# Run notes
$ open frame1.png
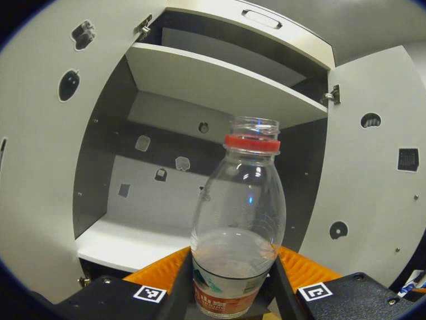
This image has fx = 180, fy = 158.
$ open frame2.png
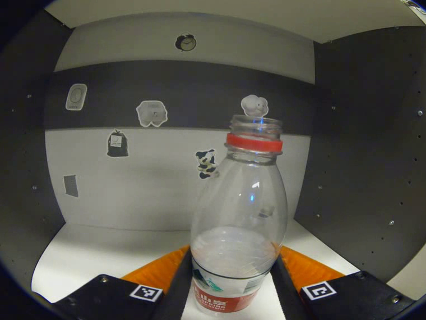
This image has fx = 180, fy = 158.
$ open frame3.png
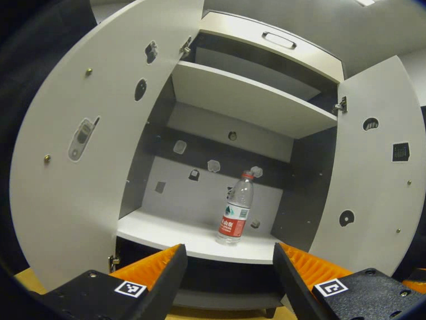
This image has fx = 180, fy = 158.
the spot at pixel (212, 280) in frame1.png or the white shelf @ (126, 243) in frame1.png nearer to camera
the spot at pixel (212, 280) in frame1.png
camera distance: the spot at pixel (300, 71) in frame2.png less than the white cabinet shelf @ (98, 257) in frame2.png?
nope
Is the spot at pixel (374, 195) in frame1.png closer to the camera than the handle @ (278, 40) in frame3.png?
yep
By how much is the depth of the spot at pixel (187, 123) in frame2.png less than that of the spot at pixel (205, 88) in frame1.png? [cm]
16.8 centimetres
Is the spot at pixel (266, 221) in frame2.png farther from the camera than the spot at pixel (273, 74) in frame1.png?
nope
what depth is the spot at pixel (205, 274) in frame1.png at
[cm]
9.3 centimetres
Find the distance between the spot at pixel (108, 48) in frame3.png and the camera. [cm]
12.7 centimetres
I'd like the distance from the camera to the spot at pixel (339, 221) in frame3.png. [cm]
30.5 centimetres
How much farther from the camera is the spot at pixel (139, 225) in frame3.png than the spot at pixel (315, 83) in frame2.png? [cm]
12.3 centimetres
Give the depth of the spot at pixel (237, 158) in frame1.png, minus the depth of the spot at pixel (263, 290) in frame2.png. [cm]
-7.7 centimetres
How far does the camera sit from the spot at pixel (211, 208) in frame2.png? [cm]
9.2 centimetres
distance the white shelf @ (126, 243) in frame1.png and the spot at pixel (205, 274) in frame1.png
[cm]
33.3 centimetres
